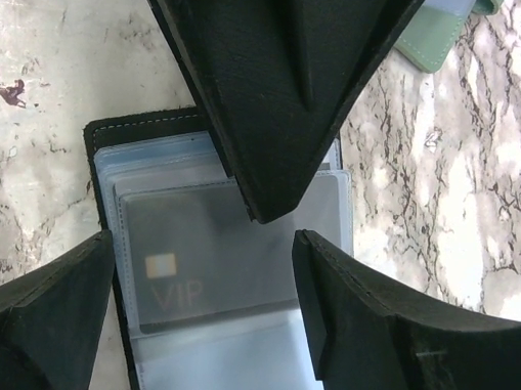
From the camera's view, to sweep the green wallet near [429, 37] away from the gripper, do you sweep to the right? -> yes
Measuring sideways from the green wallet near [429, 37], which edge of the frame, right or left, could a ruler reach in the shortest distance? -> right
